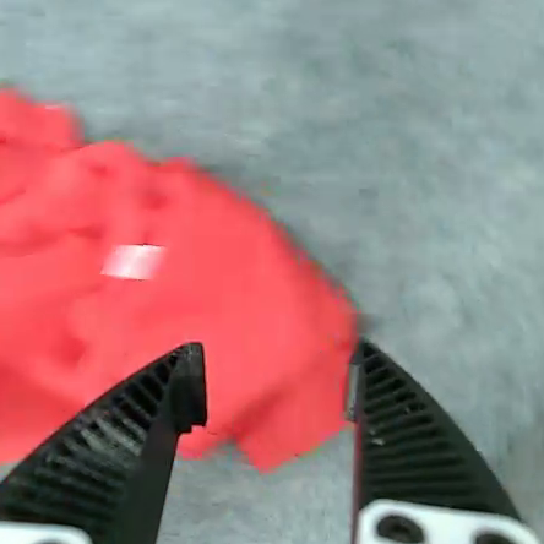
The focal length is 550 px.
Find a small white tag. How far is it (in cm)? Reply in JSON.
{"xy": [134, 262], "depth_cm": 26.4}
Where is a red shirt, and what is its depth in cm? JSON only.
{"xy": [69, 300], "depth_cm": 26.3}
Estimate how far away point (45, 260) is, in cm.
26.0
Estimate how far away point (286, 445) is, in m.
0.281
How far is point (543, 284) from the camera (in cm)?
28.9
